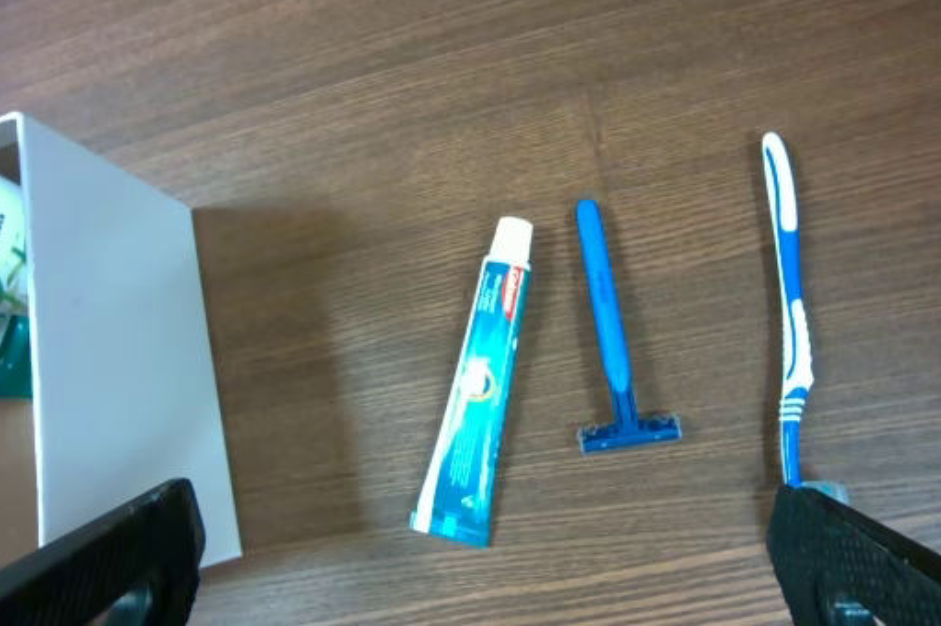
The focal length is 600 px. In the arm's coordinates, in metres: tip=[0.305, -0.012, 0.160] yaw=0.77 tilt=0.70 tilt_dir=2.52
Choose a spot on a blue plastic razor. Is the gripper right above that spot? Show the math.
Blue plastic razor: at (634, 430)
Where the gripper would land: (559, 472)
Offset right in the image ≈ 0.032 m
Offset up in the image ≈ 0.017 m
Image right, in the arm's axes = (cos(yaw), sin(yaw)) = (cos(0.77), sin(0.77)) = (0.718, 0.696)
Image up, in the arm's axes = (-sin(yaw), cos(yaw)) = (-0.696, 0.718)
Move = offset right × image right + offset up × image up = 0.032 × (0.718, 0.696) + 0.017 × (-0.696, 0.718) = (0.011, 0.034) m
Target = tip + move = (0.305, -0.012) + (0.011, 0.034) = (0.316, 0.022) m
Distance to move = √(0.011² + 0.034²) = 0.036 m
Lined up (within 0.02 m)? 0.036 ≥ 0.02, so no
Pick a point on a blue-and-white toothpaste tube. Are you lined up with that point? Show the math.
Blue-and-white toothpaste tube: at (451, 514)
Where the gripper would land: (559, 472)
Offset right in the image ≈ -0.046 m
Offset up in the image ≈ -0.018 m
Image right, in the arm's axes = (cos(yaw), sin(yaw)) = (cos(0.77), sin(0.77)) = (0.718, 0.696)
Image up, in the arm's axes = (-sin(yaw), cos(yaw)) = (-0.696, 0.718)
Move = offset right × image right + offset up × image up = -0.046 × (0.718, 0.696) + (-0.018) × (-0.696, 0.718) = (-0.020, -0.045) m
Target = tip + move = (0.305, -0.012) + (-0.020, -0.045) = (0.285, -0.057) m
Distance to move = √((-0.020)² + (-0.045)²) = 0.049 m
Lined up (within 0.02 m)? 0.049 ≥ 0.02, so no
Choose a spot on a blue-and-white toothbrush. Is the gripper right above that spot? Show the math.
Blue-and-white toothbrush: at (776, 166)
Where the gripper would land: (559, 472)
Offset right in the image ≈ 0.101 m
Offset up in the image ≈ 0.133 m
Image right, in the arm's axes = (cos(yaw), sin(yaw)) = (cos(0.77), sin(0.77)) = (0.718, 0.696)
Image up, in the arm's axes = (-sin(yaw), cos(yaw)) = (-0.696, 0.718)
Move = offset right × image right + offset up × image up = 0.101 × (0.718, 0.696) + 0.133 × (-0.696, 0.718) = (-0.020, 0.166) m
Target = tip + move = (0.305, -0.012) + (-0.020, 0.166) = (0.285, 0.154) m
Distance to move = √((-0.020)² + 0.166²) = 0.167 m
Lined up (within 0.02 m)? 0.167 ≥ 0.02, so no
